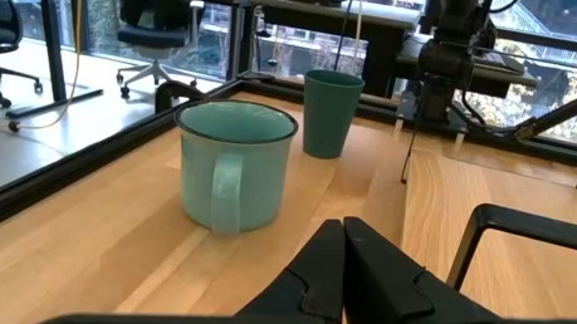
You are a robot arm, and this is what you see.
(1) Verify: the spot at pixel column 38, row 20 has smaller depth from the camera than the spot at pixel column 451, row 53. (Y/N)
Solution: N
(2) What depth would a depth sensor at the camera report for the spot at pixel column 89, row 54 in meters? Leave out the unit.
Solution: 3.15
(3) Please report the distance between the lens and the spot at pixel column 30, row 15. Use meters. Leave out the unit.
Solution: 2.67
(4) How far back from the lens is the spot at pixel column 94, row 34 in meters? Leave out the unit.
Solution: 3.08
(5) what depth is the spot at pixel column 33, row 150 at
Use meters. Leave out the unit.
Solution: 2.05
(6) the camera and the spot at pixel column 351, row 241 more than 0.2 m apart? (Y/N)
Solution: N
